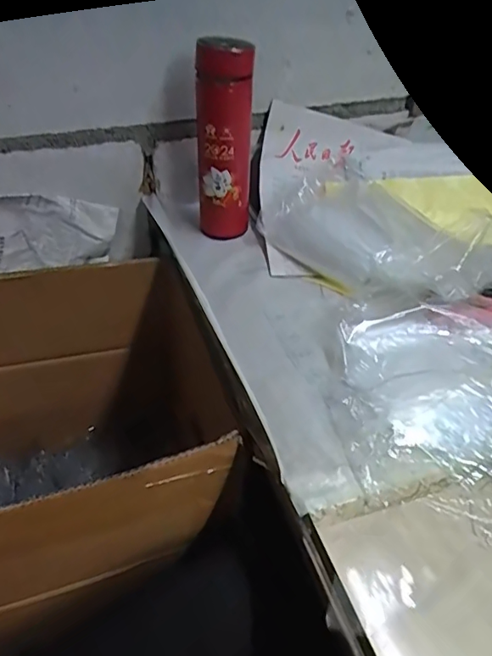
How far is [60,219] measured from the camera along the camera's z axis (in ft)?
2.440

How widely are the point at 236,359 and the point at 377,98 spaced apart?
0.529 m

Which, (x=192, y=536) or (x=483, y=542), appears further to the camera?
(x=192, y=536)

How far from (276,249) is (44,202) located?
1.093 ft

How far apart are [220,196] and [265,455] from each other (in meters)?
0.369

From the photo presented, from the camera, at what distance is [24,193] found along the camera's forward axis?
0.697 m

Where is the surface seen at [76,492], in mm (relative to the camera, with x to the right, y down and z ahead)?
(-141, 137, 437)

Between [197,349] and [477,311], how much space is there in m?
0.405

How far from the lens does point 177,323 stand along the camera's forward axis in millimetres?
799

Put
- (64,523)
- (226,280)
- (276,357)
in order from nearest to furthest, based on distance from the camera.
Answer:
(64,523)
(276,357)
(226,280)

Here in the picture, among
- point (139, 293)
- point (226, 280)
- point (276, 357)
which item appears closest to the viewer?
point (276, 357)

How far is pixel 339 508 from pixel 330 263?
0.997ft

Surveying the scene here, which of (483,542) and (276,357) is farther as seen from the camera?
(276,357)

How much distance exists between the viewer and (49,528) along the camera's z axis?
1.465 feet

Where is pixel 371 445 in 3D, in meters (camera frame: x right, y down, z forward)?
(0.109, 0.101, 0.452)

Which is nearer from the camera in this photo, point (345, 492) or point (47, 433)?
point (345, 492)

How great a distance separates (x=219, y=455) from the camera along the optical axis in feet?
1.624

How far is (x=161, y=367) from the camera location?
0.845 metres

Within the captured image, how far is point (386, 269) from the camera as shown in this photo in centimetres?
59.1

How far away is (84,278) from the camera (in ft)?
2.286

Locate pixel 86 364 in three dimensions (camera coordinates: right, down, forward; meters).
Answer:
(-0.246, 0.057, 0.806)

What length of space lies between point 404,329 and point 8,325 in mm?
522

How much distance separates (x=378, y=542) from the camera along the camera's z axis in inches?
15.57
